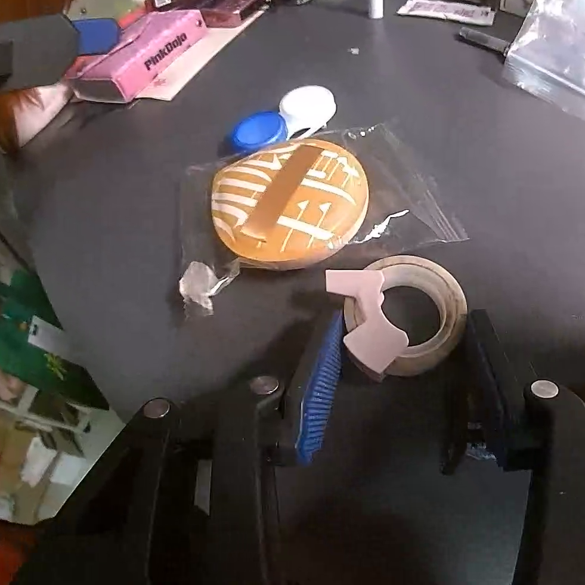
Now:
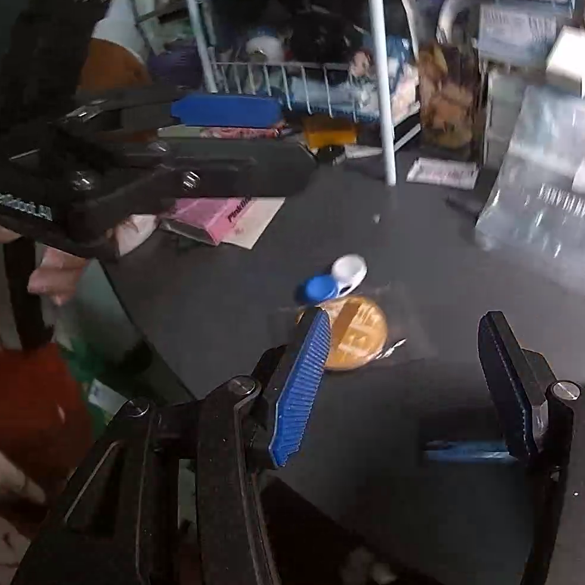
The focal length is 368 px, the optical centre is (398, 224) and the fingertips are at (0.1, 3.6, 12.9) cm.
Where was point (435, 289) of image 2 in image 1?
[449, 137]
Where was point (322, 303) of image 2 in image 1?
[259, 152]
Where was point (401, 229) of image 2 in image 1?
[392, 65]
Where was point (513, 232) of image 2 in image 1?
[562, 70]
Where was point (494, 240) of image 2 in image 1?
[535, 76]
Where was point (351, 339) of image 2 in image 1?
[302, 207]
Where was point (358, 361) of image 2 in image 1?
[315, 248]
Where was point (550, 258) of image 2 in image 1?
out of view
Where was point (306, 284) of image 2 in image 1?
[237, 129]
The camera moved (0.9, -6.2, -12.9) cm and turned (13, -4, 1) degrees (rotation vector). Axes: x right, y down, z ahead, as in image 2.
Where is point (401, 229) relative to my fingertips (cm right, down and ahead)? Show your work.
Match in image 1: (392, 65)
Lens distortion: too large to triangulate
Depth by eye ≈ 38.9 cm
Right of the camera = (x − centre x) × depth ÷ focal length = (401 − 398) × 38.9 ÷ 368 = 0.3 cm
Down from the camera = (y − centre y) × depth ÷ focal length = (229 − 224) × 38.9 ÷ 368 = 0.5 cm
From the fingertips = (right, down, depth) − fingertips = (0.3, 0.5, 38.9) − (0.1, 3.6, 12.9) = (0.2, -3.1, 26.0) cm
Would closing now pinch that exact spot? no
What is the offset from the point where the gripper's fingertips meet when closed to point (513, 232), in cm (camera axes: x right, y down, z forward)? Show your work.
Match in image 1: (562, 70)
Lens distortion: too large to triangulate
Depth by eye ≈ 35.0 cm
Right of the camera ≈ 11.3 cm
Down from the camera ≈ 0.8 cm
From the fingertips = (right, down, depth) − fingertips = (11.3, 0.8, 35.0) − (0.1, 3.6, 12.9) = (11.2, -2.8, 22.1) cm
Would closing now pinch that exact spot? no
